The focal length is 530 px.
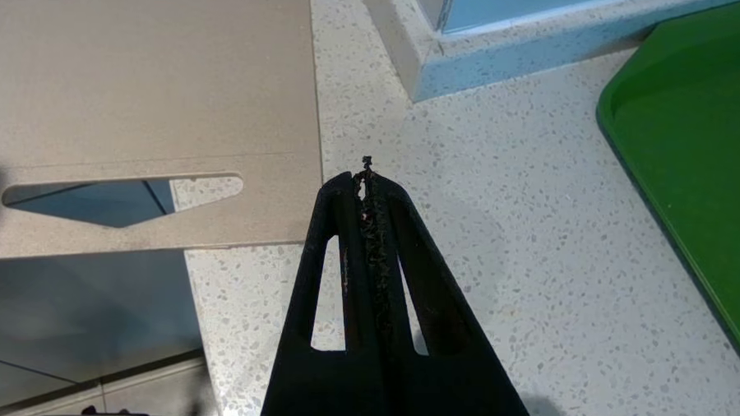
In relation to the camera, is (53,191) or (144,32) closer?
(53,191)

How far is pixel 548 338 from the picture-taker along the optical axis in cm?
33.5

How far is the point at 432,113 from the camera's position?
39.0 centimetres

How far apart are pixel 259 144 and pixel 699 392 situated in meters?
0.312

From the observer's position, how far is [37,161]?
0.339m

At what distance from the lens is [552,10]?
375 mm

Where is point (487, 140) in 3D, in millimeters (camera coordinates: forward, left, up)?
(387, -82, 47)

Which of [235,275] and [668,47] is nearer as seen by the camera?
[235,275]

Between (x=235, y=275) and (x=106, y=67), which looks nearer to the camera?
(x=235, y=275)

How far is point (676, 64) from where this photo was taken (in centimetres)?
40.6

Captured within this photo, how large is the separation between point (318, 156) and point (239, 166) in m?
0.054

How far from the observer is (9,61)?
1.205 feet

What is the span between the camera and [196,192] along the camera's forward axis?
34.9 cm

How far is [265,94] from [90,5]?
0.164 meters

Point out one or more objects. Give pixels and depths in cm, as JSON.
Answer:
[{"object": "bench", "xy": [521, 307], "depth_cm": 34.1}]

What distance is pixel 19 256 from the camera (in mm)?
312

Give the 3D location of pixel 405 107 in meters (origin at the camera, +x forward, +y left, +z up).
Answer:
(0.390, -0.024, 0.073)

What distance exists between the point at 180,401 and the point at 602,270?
106.1 centimetres
